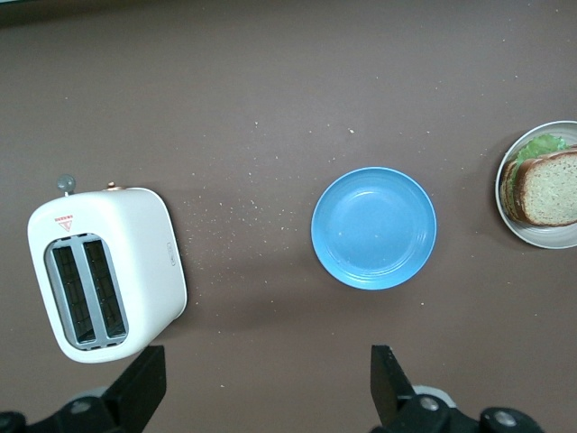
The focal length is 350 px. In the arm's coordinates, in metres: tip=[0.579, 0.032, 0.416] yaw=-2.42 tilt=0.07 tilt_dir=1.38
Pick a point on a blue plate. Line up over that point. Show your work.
Blue plate: pixel (373, 229)
Where the gripper would land: (299, 224)
Offset right in the picture: about 0.122 m
Offset up in the picture: about -0.010 m
Picture right, in the arm's axes = (cos(yaw), sin(yaw)) = (cos(-2.42), sin(-2.42)) = (-0.751, -0.661)
Picture up, in the arm's axes = (-sin(yaw), cos(yaw)) = (0.661, -0.751)
Move = offset right * picture right + offset up * picture up = 0.122 * (-0.751, -0.661) + (-0.010) * (0.661, -0.751) = (-0.098, -0.073) m
Target = tip + move = (0.579, 0.032) + (-0.098, -0.073) = (0.481, -0.041) m
Distance to move = sqrt((-0.098)^2 + (-0.073)^2) = 0.122 m
Lined up before the move (within 0.02 m)? 0.122 >= 0.02, so no
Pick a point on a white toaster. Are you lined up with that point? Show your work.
White toaster: pixel (105, 252)
Where the gripper would land: (299, 224)
Offset right in the picture: about -0.238 m
Offset up in the picture: about -0.008 m
Picture right, in the arm's axes = (cos(yaw), sin(yaw)) = (cos(-2.42), sin(-2.42)) = (-0.751, -0.661)
Picture up, in the arm's axes = (-sin(yaw), cos(yaw)) = (0.661, -0.751)
Move = offset right * picture right + offset up * picture up = -0.238 * (-0.751, -0.661) + (-0.008) * (0.661, -0.751) = (0.173, 0.163) m
Target = tip + move = (0.579, 0.032) + (0.173, 0.163) = (0.752, 0.195) m
Distance to move = sqrt(0.173^2 + 0.163^2) = 0.238 m
Lined up (within 0.02 m)? 0.238 >= 0.02, so no
